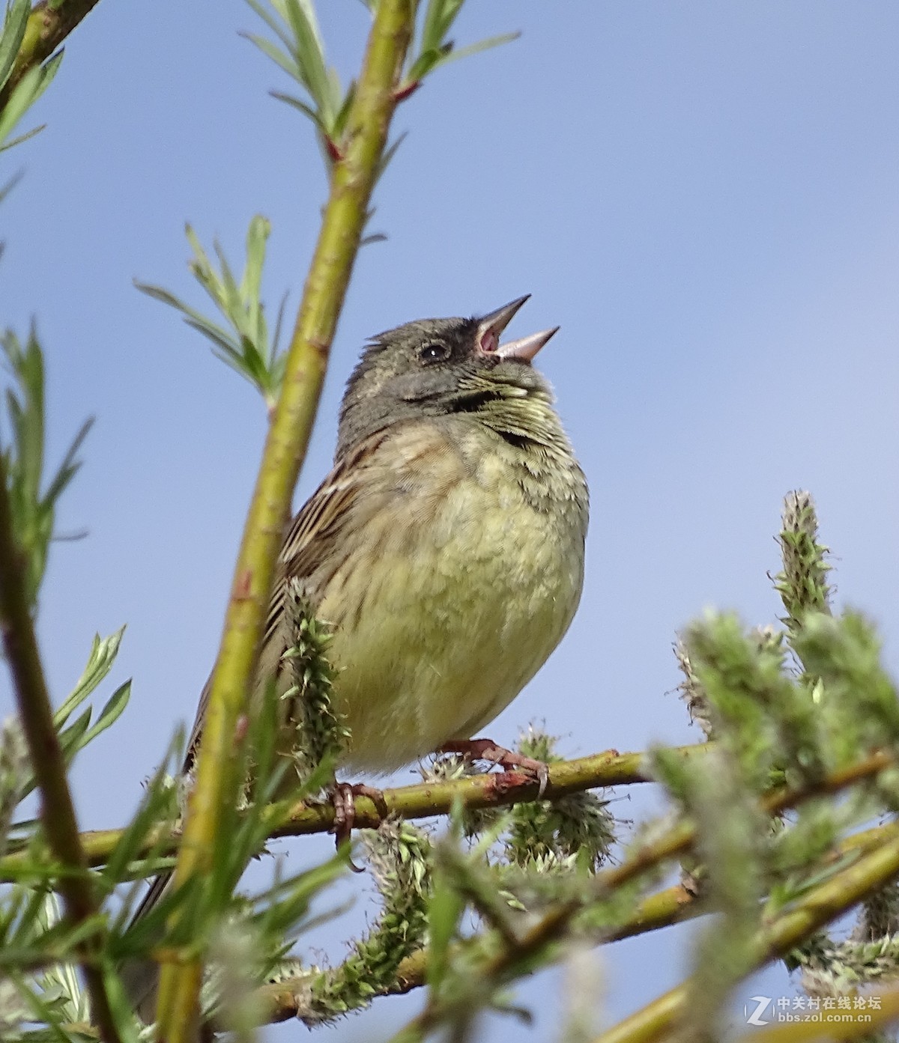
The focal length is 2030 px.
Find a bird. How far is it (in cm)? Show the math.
Location: (435, 540)
Endpoints: (377, 774), (494, 311)
Span in the image = sqrt((494 - 377)**2 + (774 - 311)**2) = 478 px
Physical span ~ 7.5 cm
Depth = focal length * physical span / span in the image = 2030 * 7.5 / 478 = 31.9 cm
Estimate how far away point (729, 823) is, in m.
0.14
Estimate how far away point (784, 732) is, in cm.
14.7
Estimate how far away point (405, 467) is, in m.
0.33
